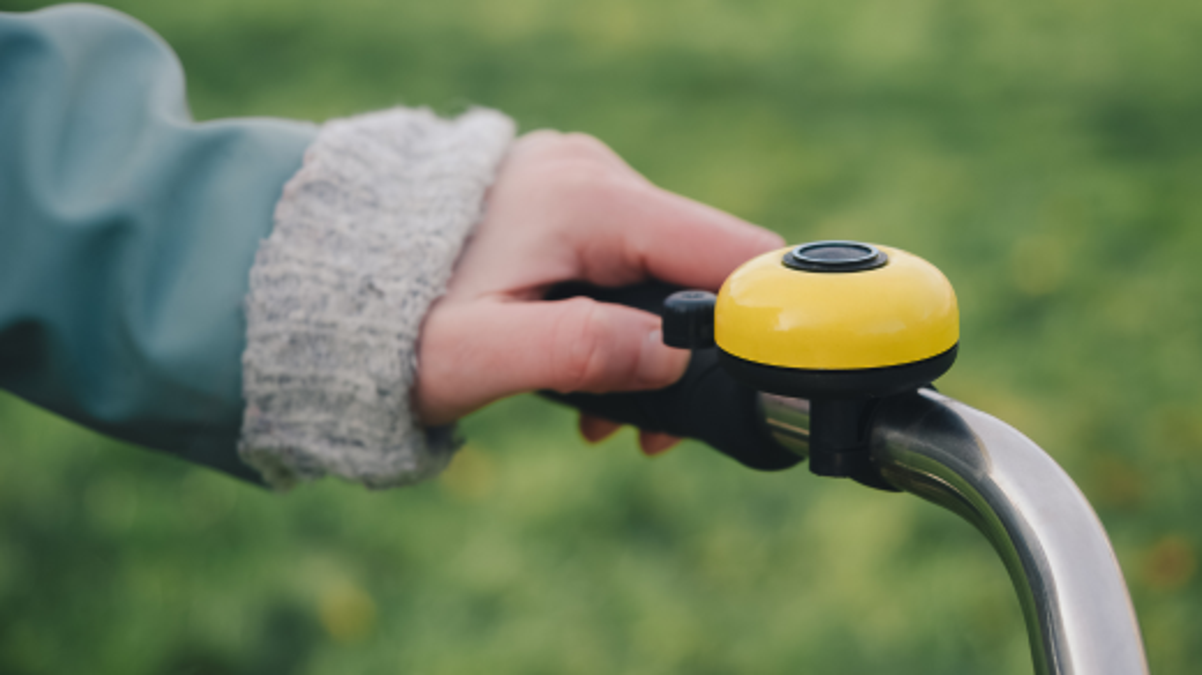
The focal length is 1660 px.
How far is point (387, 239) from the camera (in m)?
0.481
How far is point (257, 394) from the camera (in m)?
0.477
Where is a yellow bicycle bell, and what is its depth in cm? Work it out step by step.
Position in the image: (828, 336)
Edge pixels: (664, 317), (955, 350)
Size in the image = sqrt((955 - 664)^2 + (350 - 317)^2) = 293 px
Physical size ≈ 6.6 cm
Distance from the camera = focal length * physical size / size in the image = 1660 * 6.6 / 293 = 37.4 cm
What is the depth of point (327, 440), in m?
0.484
